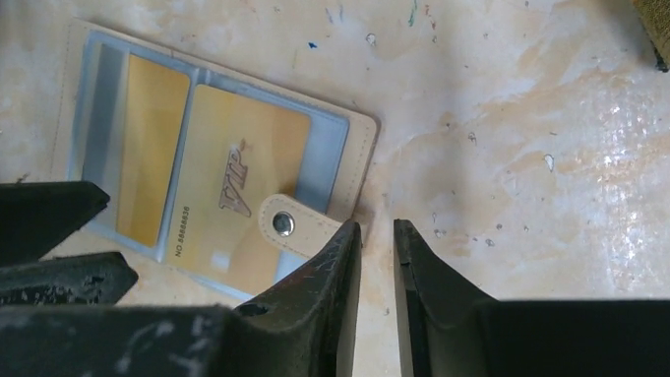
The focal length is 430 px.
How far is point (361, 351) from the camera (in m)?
0.191
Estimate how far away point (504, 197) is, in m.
0.167
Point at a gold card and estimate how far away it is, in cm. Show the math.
Pixel: (246, 133)
Edges: (212, 279), (254, 100)
Apparent size = √((254 − 212)² + (279 − 100)²) = 184 px
Actual size ≈ 8.5 cm
Distance = focal length × actual size ÷ apparent size = 430 × 8.5 ÷ 184 = 19.9 cm
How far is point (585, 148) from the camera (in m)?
0.157
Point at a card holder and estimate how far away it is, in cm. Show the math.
Pixel: (200, 143)
Edges: (162, 261), (228, 69)
Apparent size = √((228 − 162)² + (261 − 69)²) = 203 px
Actual size ≈ 9.5 cm
Distance = focal length × actual size ÷ apparent size = 430 × 9.5 ÷ 203 = 20.1 cm
